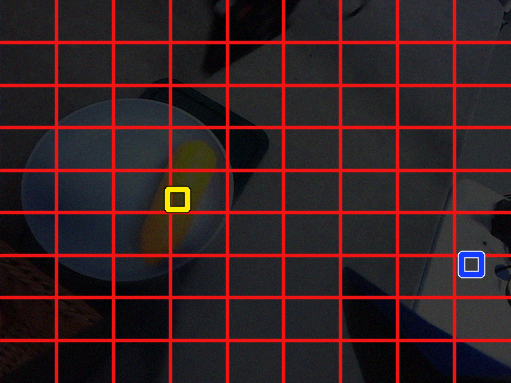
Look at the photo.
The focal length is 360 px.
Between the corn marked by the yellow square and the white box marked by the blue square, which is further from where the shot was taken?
The white box
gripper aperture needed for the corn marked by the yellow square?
1.8 inches
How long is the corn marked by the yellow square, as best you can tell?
5.5 inches
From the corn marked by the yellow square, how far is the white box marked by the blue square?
13.8 inches
